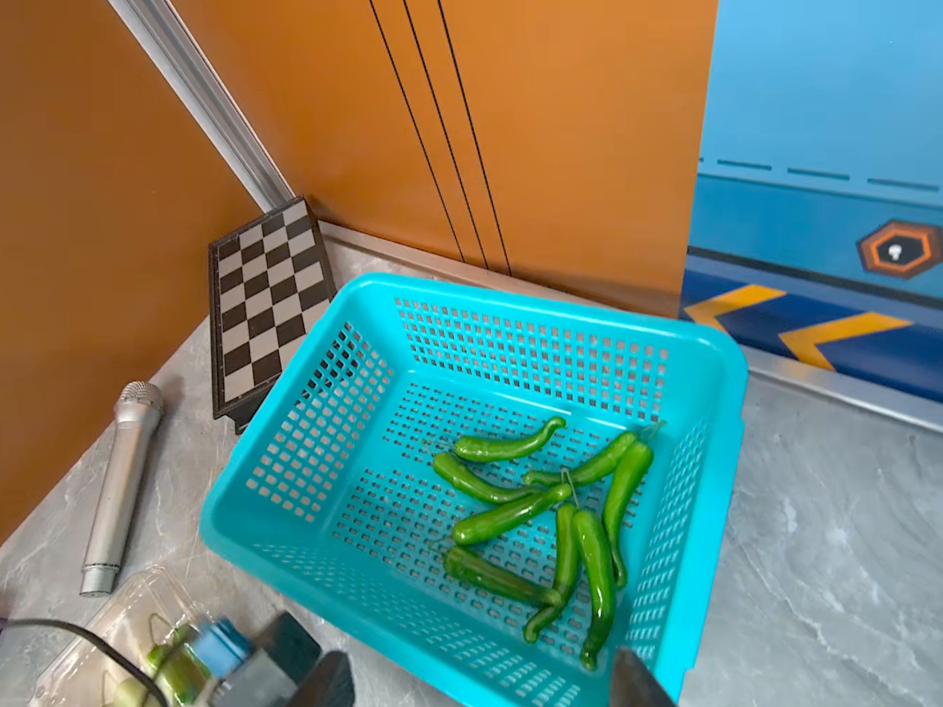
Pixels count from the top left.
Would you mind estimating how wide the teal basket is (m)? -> 0.364 m
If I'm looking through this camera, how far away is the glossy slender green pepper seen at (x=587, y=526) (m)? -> 0.348 m
